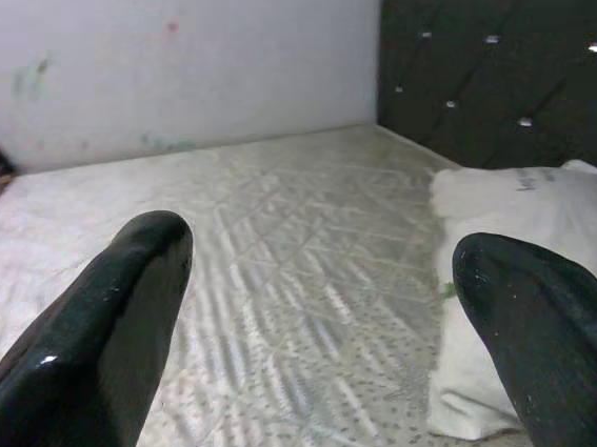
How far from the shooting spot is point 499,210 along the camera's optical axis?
667mm

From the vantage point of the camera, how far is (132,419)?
0.076m

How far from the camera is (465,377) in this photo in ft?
1.610

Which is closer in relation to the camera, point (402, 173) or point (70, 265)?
point (70, 265)

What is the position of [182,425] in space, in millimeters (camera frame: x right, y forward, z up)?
(-141, 522, -246)

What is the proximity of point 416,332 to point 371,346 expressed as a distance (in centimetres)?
7.6

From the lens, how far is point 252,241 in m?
0.889

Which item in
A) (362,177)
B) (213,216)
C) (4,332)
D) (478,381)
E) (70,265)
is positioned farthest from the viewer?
(362,177)

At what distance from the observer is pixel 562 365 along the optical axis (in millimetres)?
67

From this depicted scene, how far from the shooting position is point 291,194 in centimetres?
108.4

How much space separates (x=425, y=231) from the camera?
90.0cm

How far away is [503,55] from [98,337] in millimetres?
1132

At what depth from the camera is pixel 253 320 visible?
0.680 m

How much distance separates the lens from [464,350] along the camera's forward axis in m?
0.500

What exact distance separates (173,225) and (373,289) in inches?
26.46

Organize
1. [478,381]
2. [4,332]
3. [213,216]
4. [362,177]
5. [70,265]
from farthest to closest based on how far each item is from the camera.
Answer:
1. [362,177]
2. [213,216]
3. [70,265]
4. [4,332]
5. [478,381]

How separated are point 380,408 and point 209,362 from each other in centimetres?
24.3

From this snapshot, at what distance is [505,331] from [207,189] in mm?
1081

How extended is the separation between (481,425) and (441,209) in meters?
0.437

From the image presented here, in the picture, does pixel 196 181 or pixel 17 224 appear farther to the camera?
pixel 196 181

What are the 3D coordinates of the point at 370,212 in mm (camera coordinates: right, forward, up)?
(163, 979, 24)

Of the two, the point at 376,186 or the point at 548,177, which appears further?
the point at 376,186

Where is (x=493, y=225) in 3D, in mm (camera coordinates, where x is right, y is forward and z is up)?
(292, 640, -3)
